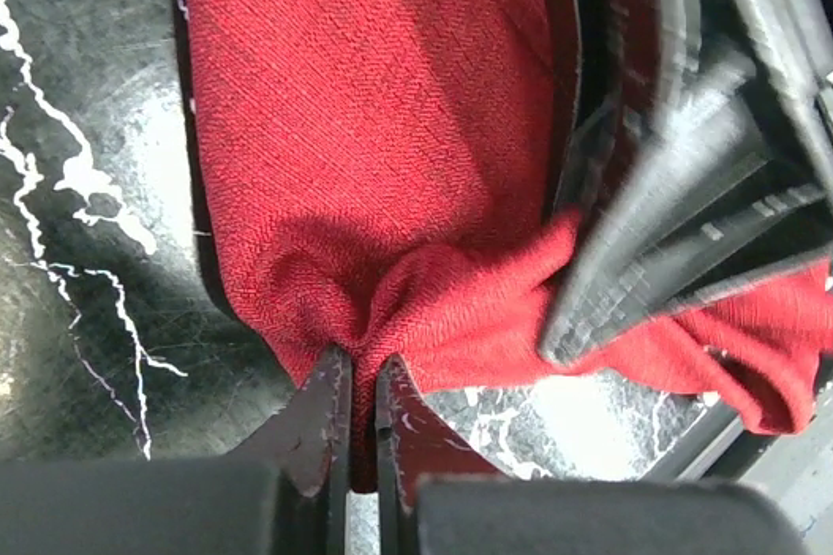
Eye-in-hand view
Q1. Does the red fabric at (x=370, y=48) lie closer than 200 mm to the tips of the claw?
A. Yes
B. No
A1. A.

